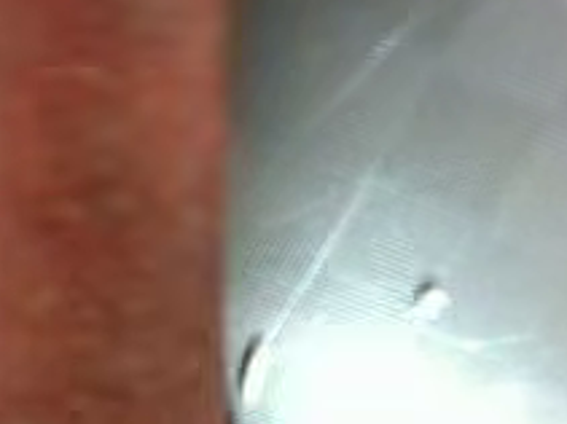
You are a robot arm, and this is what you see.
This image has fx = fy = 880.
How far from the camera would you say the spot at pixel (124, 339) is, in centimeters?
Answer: 6.5
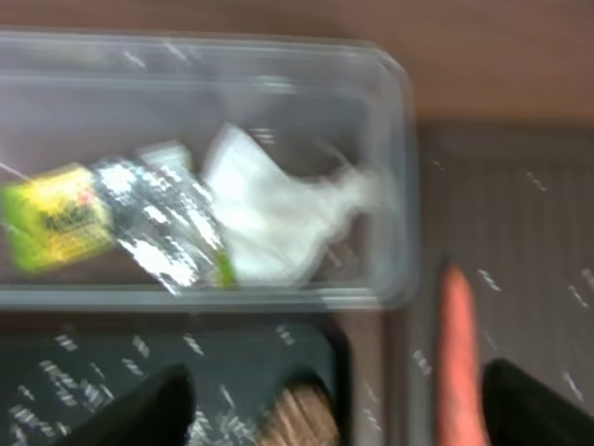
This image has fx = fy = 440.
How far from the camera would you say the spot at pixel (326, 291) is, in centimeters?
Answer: 20.0
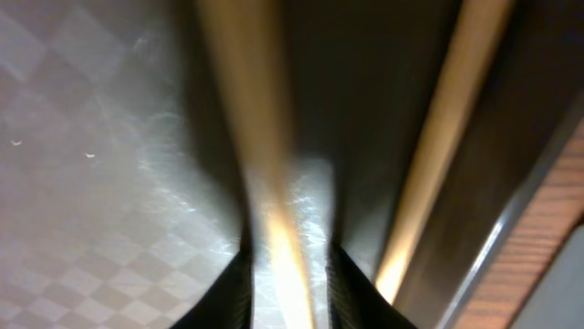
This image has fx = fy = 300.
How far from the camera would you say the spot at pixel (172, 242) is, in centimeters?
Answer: 9.3
